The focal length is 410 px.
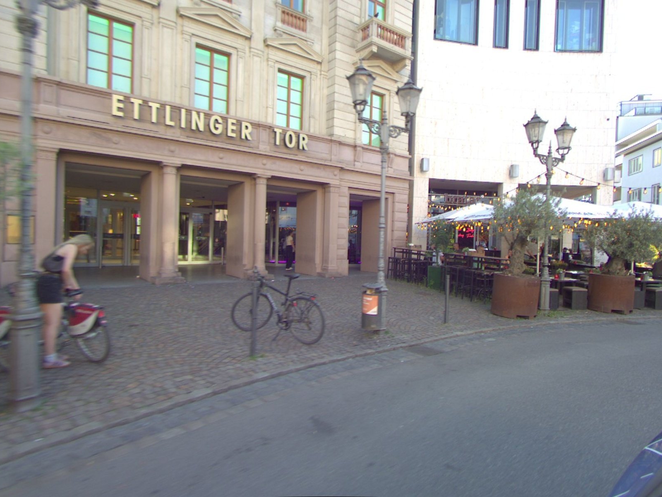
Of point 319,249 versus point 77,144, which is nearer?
point 77,144

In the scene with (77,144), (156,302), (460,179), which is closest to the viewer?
(156,302)

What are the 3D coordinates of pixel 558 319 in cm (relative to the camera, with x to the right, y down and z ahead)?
(488, 146, 886)

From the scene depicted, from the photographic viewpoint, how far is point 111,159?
36.2ft

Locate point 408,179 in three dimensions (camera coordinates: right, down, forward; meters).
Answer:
(3.27, -2.82, 17.38)

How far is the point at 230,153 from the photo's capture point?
12.5m

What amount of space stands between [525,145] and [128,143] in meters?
16.7

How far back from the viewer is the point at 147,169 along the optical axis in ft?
38.2

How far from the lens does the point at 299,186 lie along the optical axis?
48.0ft

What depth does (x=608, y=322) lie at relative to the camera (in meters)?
8.96

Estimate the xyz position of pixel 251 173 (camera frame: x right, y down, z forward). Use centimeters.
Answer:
(-260, -237, 1344)

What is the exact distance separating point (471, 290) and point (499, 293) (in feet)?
7.89

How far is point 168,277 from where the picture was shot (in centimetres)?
1141

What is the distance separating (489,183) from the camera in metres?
20.2

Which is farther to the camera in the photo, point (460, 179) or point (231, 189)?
point (460, 179)

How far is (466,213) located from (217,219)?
476 inches

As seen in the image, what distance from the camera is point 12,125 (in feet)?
31.2

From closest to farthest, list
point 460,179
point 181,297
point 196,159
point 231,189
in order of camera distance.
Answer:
point 181,297 → point 196,159 → point 231,189 → point 460,179

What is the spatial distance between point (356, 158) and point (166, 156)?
23.1 ft

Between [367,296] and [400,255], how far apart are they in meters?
10.7

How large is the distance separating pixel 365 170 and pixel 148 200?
786cm

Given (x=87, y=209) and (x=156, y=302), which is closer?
(x=156, y=302)

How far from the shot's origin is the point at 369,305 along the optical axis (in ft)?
22.2
